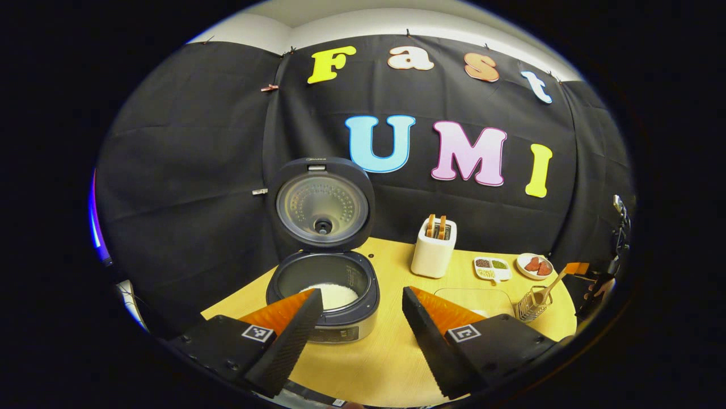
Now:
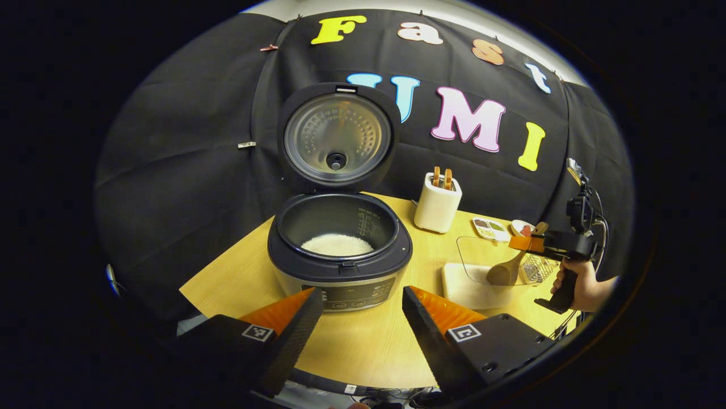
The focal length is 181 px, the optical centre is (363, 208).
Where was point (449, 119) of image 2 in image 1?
[448, 157]
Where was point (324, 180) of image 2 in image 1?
[316, 242]
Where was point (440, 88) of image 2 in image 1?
[436, 124]
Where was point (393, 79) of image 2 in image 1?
[389, 120]
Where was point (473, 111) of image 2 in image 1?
[472, 144]
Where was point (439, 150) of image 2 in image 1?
[441, 192]
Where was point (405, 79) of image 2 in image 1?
[401, 118]
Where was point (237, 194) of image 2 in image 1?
[254, 235]
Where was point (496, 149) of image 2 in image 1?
[499, 182]
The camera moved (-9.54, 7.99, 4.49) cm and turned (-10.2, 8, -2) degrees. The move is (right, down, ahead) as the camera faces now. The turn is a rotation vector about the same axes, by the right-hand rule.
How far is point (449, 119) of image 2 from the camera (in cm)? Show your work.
Match in image 1: (448, 157)
Lens distortion: too large to triangulate
Depth ≈ 63.4 cm
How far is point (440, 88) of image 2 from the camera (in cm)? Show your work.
Match in image 1: (436, 124)
Lens distortion: too large to triangulate
Depth ≈ 57.8 cm
